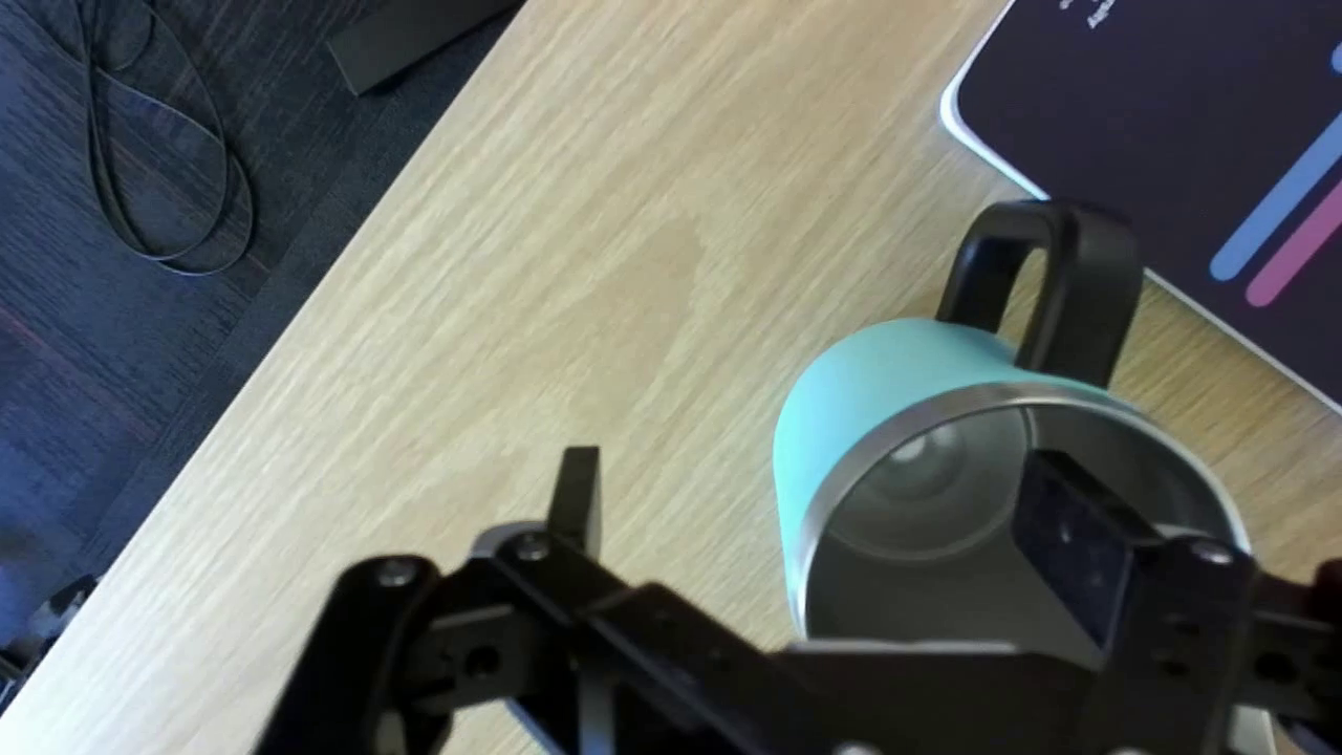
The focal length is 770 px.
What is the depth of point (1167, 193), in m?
0.23
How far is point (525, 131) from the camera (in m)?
0.26
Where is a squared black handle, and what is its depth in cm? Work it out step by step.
Location: (1090, 282)
Edge pixels: (1017, 366), (1072, 201)
Apparent span = sqrt((1072 - 1017)^2 + (366 - 201)^2) = 174 px
Actual span ≈ 3.8 cm
Depth = focal length * actual span / apparent span = 770 * 3.8 / 174 = 16.8 cm
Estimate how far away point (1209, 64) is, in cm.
22.3
